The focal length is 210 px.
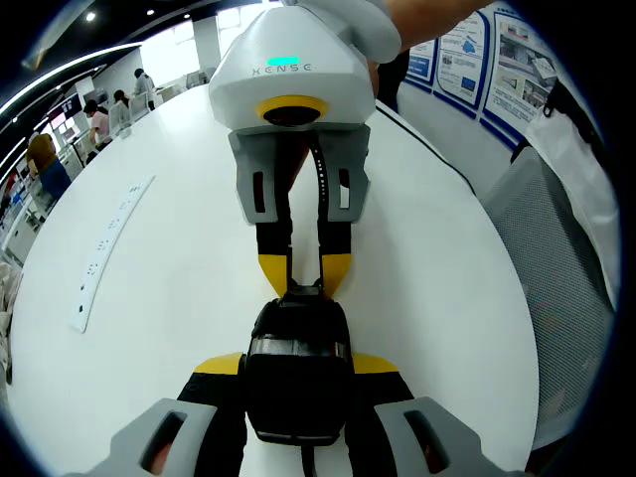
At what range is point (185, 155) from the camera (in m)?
0.335

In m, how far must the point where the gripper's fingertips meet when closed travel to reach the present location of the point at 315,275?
0.081

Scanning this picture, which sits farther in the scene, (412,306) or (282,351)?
(412,306)

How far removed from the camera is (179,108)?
2.129 feet

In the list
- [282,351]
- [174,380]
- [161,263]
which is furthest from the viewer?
[161,263]

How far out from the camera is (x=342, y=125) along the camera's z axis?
0.104m

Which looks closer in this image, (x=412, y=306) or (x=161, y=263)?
(x=412, y=306)

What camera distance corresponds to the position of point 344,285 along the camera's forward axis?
0.594 feet

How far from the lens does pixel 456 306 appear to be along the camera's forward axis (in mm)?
164

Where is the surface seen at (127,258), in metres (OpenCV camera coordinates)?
(-0.225, 0.009, 0.196)

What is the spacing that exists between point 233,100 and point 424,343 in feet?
0.680

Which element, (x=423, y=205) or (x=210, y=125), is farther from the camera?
(x=210, y=125)

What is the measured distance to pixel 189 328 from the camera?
155 mm

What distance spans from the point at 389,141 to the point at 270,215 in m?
0.351

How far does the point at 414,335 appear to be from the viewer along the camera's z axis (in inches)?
5.99

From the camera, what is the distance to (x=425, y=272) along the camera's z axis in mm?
187

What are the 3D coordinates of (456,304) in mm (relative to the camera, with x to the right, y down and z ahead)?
(149, 52, 165)

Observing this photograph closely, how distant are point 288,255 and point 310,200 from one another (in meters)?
0.117

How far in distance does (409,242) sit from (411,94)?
2.173m

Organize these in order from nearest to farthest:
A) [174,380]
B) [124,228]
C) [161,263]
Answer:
1. [174,380]
2. [161,263]
3. [124,228]

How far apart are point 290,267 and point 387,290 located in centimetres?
9.0

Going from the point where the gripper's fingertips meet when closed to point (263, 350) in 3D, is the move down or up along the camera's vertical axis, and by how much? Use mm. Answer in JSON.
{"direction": "up", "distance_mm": 20}

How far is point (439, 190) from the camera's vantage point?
10.58 inches

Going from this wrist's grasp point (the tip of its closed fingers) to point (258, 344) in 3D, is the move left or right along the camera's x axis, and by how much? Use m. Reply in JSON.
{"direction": "left", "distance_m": 0.022}

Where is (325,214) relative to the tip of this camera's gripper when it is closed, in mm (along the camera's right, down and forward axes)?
(9, -83, 19)

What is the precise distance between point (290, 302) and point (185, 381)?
0.422ft

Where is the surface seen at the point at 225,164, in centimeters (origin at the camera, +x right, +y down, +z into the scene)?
(-12.9, -14.0, 30.0)
